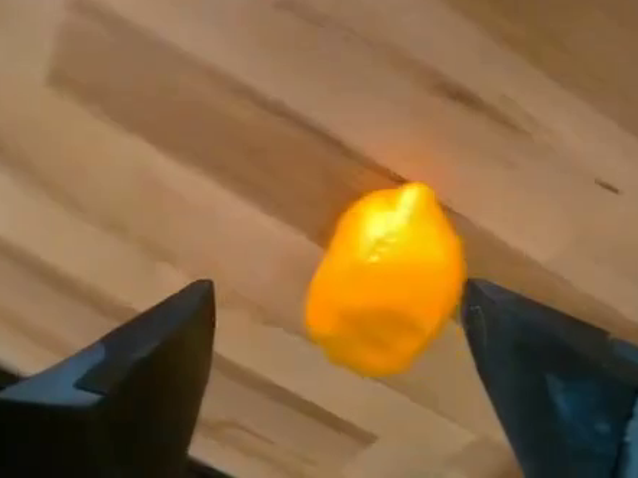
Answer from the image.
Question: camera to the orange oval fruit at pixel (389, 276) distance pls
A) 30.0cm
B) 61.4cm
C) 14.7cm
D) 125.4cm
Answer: C) 14.7cm

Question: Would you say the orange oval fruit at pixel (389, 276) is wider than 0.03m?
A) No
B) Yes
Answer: B) Yes

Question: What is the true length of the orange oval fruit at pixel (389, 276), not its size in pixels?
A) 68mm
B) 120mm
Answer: A) 68mm

